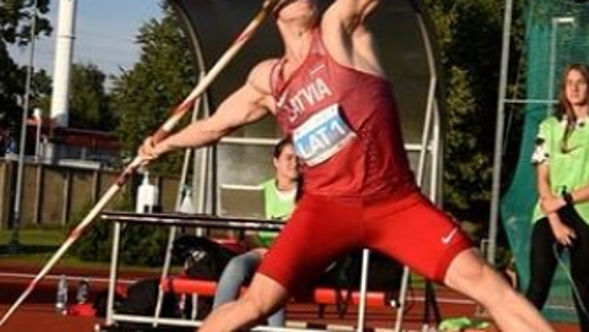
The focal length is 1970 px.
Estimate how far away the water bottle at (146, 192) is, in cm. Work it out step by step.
Opposite edges: (147, 170), (145, 213)
Real size ≈ 38.4 cm
Size in the image = sqrt((147 - 145)^2 + (213 - 170)^2) = 43 px
Distance = focal length * real size / size in the image = 1970 * 38.4 / 43 = 1759.3 cm
